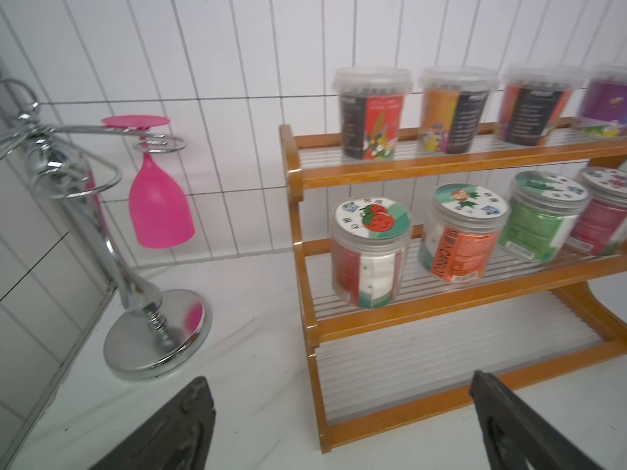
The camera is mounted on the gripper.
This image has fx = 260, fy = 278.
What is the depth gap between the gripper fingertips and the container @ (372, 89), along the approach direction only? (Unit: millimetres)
approx. 169 mm
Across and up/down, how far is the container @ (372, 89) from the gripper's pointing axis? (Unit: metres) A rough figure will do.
0.03 m right; 0.09 m up
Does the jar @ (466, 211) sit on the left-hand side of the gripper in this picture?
no
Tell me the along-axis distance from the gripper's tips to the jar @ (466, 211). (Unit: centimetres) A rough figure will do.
approx. 18 cm
